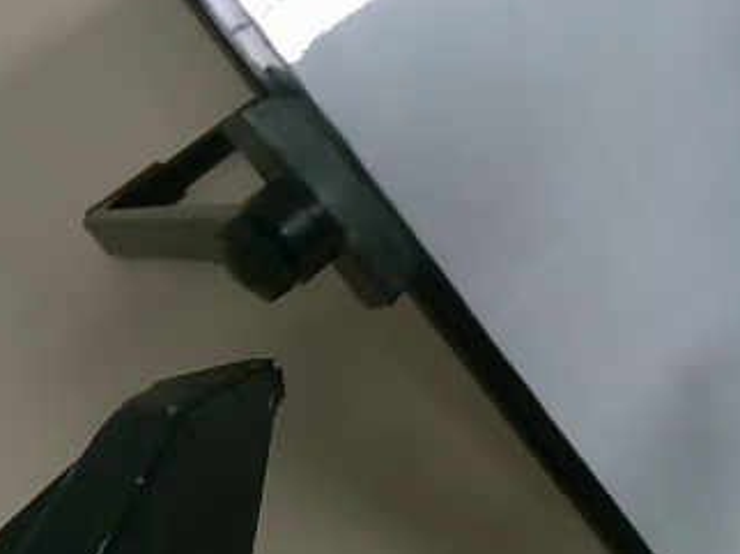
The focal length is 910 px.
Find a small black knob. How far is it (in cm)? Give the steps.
Location: (281, 240)
Edge pixels: (238, 277), (320, 203)
Size in pixels = √((320 - 238)² + (277 - 203)²) = 110 px
Real size ≈ 1.2 cm
Depth = focal length × real size / size in pixels = 910 × 1.2 / 110 = 9.9 cm
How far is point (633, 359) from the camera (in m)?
0.125
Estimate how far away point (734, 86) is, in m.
0.136
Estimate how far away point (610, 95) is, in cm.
12.4
